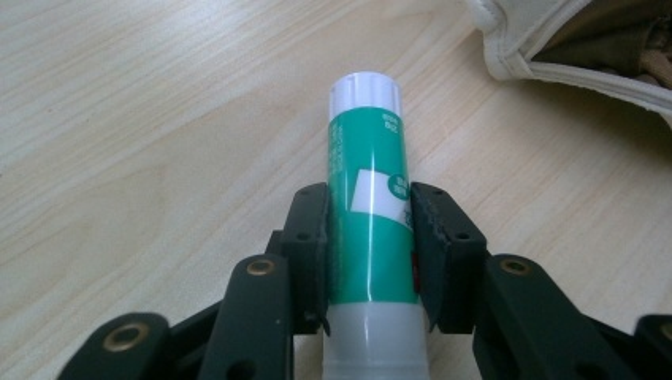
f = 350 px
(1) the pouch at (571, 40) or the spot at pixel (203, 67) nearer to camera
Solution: pouch at (571, 40)
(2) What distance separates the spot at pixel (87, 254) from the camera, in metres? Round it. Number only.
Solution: 0.11
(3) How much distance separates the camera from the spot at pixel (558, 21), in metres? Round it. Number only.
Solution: 0.10
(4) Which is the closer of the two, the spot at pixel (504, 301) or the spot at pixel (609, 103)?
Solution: spot at pixel (504, 301)
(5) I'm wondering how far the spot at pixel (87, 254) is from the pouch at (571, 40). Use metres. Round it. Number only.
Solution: 0.17
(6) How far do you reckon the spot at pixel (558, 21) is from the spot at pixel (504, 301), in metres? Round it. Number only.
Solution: 0.09
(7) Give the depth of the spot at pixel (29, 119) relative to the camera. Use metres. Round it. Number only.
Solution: 0.13
